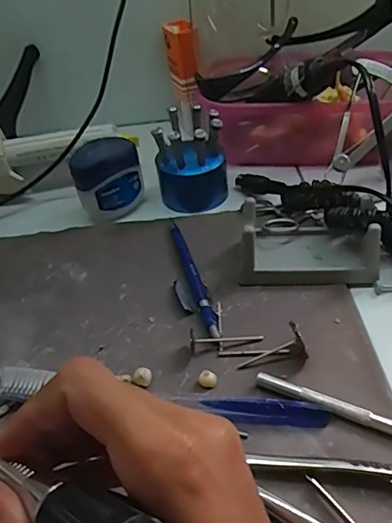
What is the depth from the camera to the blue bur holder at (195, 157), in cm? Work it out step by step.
Edges: (174, 106), (184, 213)
True span across the view ≈ 9.0 cm
Apparent span = sqrt((184 - 174)^2 + (213 - 106)^2) = 107 px
Focal length ≈ 500 px
Depth = focal length * true span / apparent span = 500 * 9.0 / 107 = 42.1 cm
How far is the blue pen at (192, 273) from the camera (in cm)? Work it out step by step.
Edges: (170, 227), (218, 337)
True span across the view ≈ 8.5 cm
Apparent span = sqrt((218 - 170)^2 + (337 - 227)^2) = 120 px
Depth = focal length * true span / apparent span = 500 * 8.5 / 120 = 35.4 cm
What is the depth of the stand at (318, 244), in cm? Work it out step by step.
Edges: (241, 241), (380, 243)
True span across the view ≈ 9.8 cm
Apparent span = sqrt((380 - 241)^2 + (243 - 241)^2) = 139 px
Depth = focal length * true span / apparent span = 500 * 9.8 / 139 = 35.3 cm
